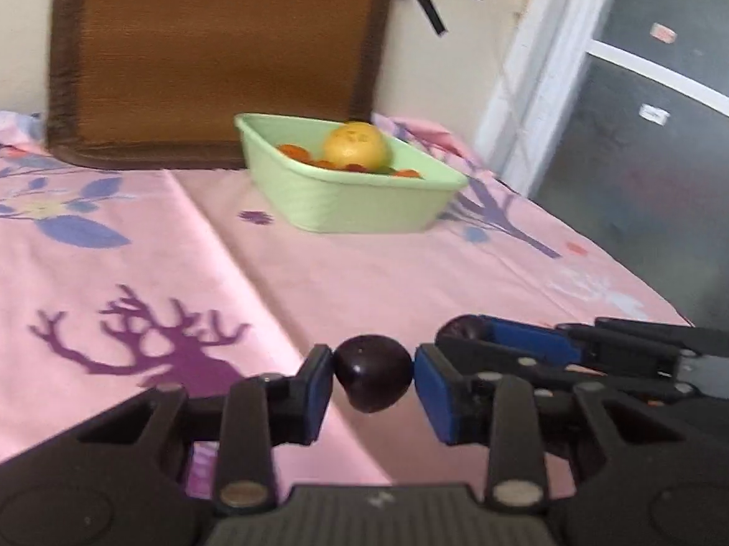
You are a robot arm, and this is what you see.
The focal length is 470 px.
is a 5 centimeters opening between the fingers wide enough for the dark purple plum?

yes

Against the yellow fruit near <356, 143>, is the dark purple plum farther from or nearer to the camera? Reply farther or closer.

closer

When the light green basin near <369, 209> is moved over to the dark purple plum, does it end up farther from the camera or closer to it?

closer

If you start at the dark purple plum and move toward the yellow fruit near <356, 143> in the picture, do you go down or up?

up

